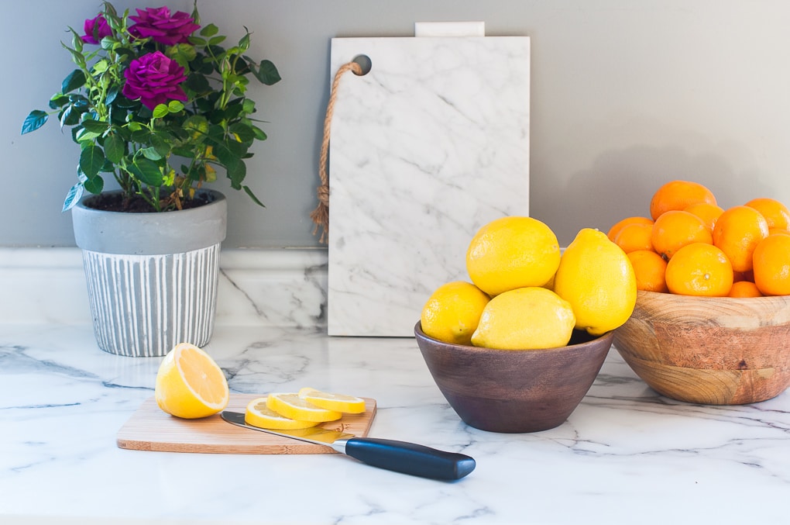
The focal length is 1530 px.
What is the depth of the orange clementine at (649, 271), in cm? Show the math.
Edges: (646, 250), (646, 291)
Real size ≈ 3.7 cm
Apparent size = 291 - 250 = 41 px
Distance from the camera = focal length * real size / apparent size = 1530 * 3.7 / 41 = 138.1 cm
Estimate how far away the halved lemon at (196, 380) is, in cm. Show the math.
Edges: (191, 343), (191, 419)
Real size ≈ 6.6 cm
Apparent size = 419 - 343 = 76 px
Distance from the camera = focal length * real size / apparent size = 1530 * 6.6 / 76 = 132.9 cm
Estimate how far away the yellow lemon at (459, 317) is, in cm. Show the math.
Edges: (465, 281), (440, 341)
Real size ≈ 5.5 cm
Apparent size = sqrt((465 - 440)^2 + (341 - 281)^2) = 65 px
Distance from the camera = focal length * real size / apparent size = 1530 * 5.5 / 65 = 129.5 cm
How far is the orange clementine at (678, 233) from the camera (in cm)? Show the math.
Edges: (652, 244), (705, 223)
Real size ≈ 5.2 cm
Apparent size = sqrt((705 - 652)^2 + (244 - 223)^2) = 57 px
Distance from the camera = focal length * real size / apparent size = 1530 * 5.2 / 57 = 139.6 cm
